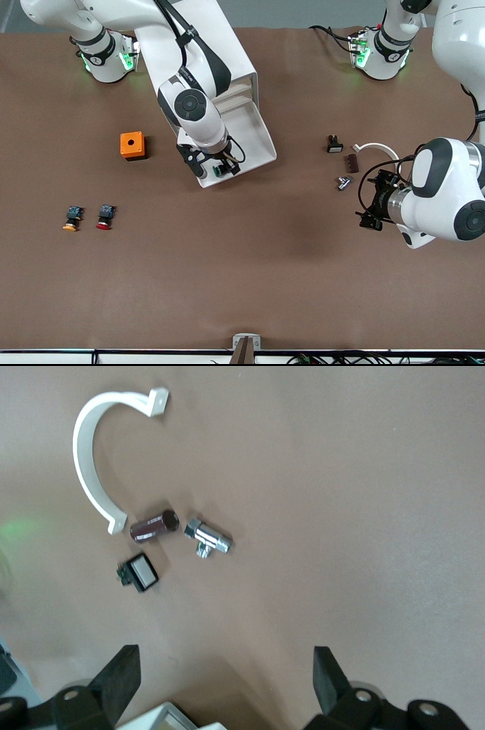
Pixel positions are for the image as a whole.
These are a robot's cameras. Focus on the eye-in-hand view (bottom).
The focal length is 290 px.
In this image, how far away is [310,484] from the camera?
30.6cm

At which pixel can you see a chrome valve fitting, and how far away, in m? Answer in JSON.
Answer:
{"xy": [207, 537], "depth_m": 0.353}

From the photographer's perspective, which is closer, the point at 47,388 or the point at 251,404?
the point at 251,404

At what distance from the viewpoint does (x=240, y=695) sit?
48.7 centimetres

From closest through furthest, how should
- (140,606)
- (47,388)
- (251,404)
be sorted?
(251,404), (47,388), (140,606)

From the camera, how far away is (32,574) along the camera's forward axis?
1.794 ft

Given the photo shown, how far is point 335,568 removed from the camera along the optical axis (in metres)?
0.335

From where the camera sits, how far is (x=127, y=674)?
0.134 metres

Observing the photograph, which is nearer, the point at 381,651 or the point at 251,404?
the point at 251,404

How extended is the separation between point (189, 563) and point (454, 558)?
0.308 metres

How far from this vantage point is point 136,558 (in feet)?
1.364

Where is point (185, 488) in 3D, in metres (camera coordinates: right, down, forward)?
(-0.073, -0.077, 0.358)

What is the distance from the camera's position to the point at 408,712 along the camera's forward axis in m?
0.099

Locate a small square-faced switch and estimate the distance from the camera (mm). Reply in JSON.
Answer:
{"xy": [139, 573], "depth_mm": 413}

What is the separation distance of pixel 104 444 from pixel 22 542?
285mm

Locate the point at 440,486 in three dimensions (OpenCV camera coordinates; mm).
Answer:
(179, -59, 266)

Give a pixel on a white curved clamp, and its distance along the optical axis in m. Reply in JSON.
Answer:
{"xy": [85, 462], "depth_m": 0.379}

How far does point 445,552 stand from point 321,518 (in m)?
0.124

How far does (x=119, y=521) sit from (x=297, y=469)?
248mm

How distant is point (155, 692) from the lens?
57.2 centimetres
